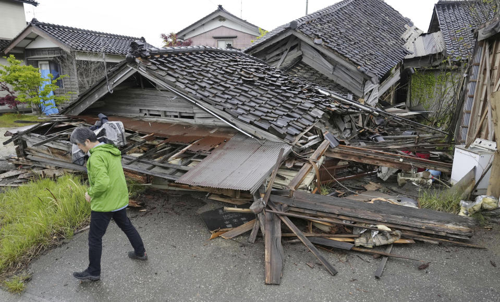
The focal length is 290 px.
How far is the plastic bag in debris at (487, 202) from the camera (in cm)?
488.7
